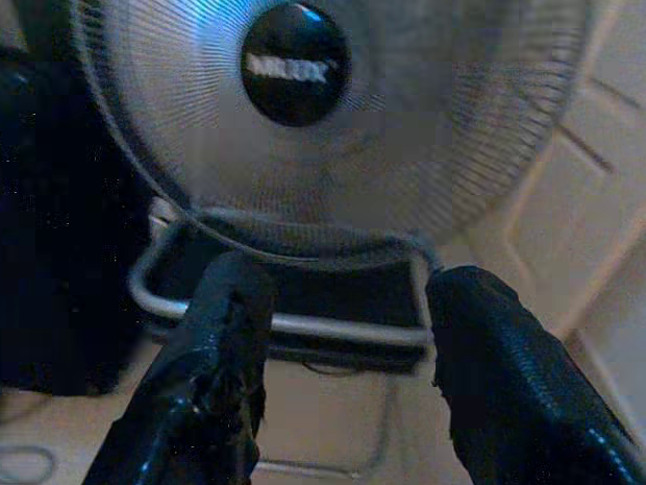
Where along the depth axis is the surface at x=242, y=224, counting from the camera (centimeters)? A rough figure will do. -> 42 cm from the camera.
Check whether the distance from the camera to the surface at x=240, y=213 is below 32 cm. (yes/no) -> no
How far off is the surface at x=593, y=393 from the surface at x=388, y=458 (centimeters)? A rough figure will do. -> They're about 78 cm apart.
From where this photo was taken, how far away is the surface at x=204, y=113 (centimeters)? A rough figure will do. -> Somewhere near 39 cm.
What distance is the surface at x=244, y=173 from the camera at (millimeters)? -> Approximately 393 mm.
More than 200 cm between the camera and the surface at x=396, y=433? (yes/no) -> no
